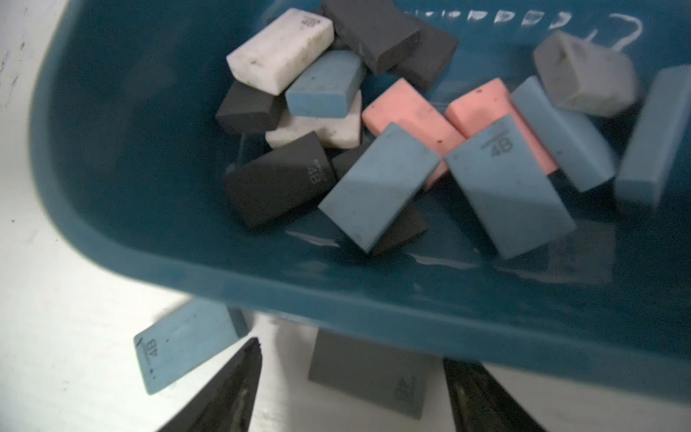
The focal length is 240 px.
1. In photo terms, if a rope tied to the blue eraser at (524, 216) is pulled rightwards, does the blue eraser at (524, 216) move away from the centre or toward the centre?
away from the centre
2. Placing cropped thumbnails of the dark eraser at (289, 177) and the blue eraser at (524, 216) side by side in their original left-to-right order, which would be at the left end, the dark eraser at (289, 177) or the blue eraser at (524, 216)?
the dark eraser
